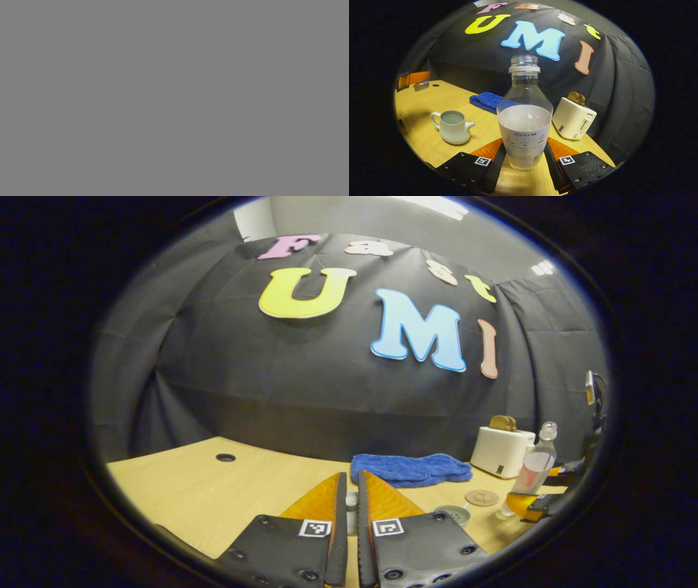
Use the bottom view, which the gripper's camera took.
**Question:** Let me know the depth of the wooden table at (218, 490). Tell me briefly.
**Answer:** Measured from the camera, the wooden table at (218, 490) is 8.3 inches away.

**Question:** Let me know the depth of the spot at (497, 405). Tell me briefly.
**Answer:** Measured from the camera, the spot at (497, 405) is 22.0 inches away.

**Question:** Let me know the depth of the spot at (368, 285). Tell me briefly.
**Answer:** Measured from the camera, the spot at (368, 285) is 22.2 inches away.

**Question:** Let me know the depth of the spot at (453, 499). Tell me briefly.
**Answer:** Measured from the camera, the spot at (453, 499) is 10.8 inches away.

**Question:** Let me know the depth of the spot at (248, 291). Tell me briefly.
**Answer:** Measured from the camera, the spot at (248, 291) is 19.6 inches away.

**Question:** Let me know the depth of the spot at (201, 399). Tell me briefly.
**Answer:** Measured from the camera, the spot at (201, 399) is 18.6 inches away.

